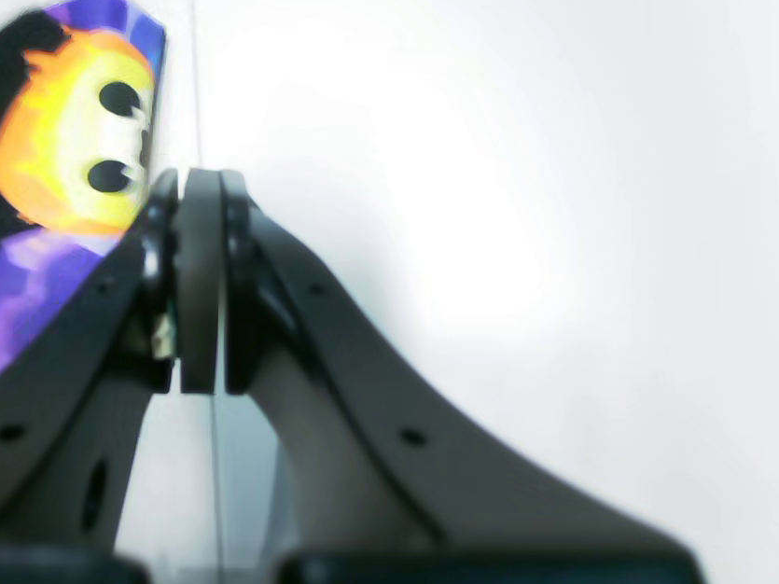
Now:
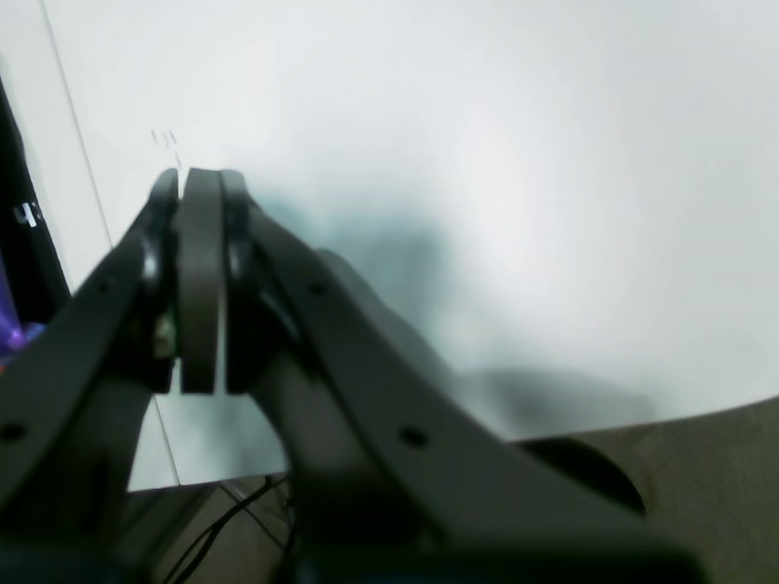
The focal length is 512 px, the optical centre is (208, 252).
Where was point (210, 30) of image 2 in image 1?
[345, 222]
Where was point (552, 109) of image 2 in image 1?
[629, 387]
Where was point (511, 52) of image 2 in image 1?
[605, 329]
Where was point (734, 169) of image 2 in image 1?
[769, 483]
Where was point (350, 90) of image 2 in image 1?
[458, 315]
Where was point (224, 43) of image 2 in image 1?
[355, 238]
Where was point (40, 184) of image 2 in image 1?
hidden
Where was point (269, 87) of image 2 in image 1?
[386, 288]
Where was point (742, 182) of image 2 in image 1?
[773, 496]
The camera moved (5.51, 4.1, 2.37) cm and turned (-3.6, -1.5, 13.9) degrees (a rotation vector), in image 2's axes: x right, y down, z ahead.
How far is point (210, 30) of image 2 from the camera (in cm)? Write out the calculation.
Match in image 1: (345, 222)
Lens distortion: small
With the camera's turn undone = (345, 222) rotated by (3.6, 1.5, -13.9) degrees = (345, 155)
Shift in x = 345 - 210 = 135 px
Pixels from centre = 345 - 208 = 137 px
Depth = (focal length * move right - pixels from centre * move ahead) / shift = (512 * 5.51 - 137 * 2.37) / 135 = (2821.12 - 324.69) / 135 = 2496.43 / 135 = 18.5 cm
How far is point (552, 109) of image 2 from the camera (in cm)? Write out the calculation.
Match in image 1: (629, 387)
Lens distortion: small
With the camera's turn undone = (629, 387) rotated by (3.6, 1.5, -13.9) degrees = (665, 249)
Shift in y = 249 - 109 = 140 px
Pixels from centre = 249 - 252 = -3 px
Depth = (focal length * move down - pixels from centre * move ahead) / shift = (512 * 4.1 - (-3) * 2.37) / 140 = (2099.2 - (-7.11)) / 140 = 2106.31 / 140 = 15.0 cm
